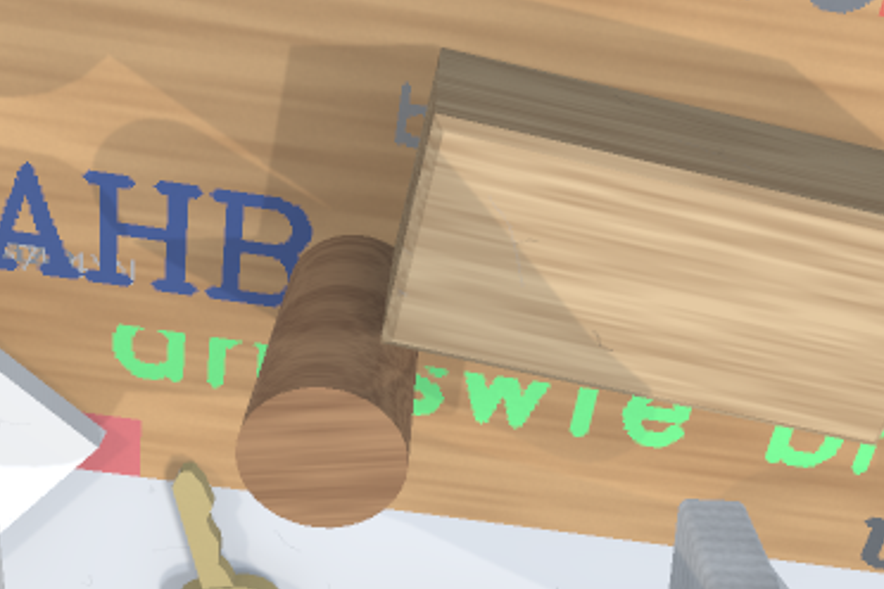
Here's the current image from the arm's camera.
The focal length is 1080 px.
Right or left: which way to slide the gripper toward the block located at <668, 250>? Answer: right
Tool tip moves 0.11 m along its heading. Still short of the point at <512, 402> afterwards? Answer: no
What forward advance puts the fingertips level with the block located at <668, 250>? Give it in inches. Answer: around 0.4 in
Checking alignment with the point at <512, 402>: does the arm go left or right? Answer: right
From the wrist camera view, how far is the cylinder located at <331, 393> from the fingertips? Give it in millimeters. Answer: around 20 mm
